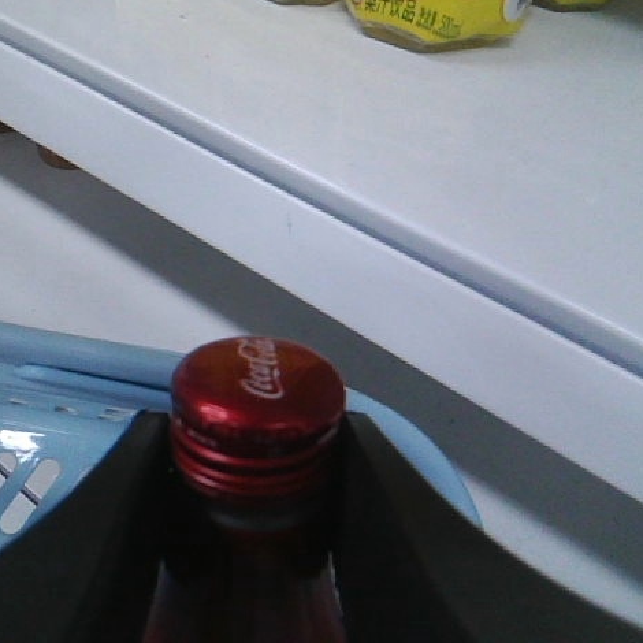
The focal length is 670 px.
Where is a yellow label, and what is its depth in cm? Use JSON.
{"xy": [428, 14], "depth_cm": 24.4}
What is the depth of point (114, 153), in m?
0.243
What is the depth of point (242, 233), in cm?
22.4
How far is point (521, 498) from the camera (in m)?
0.472
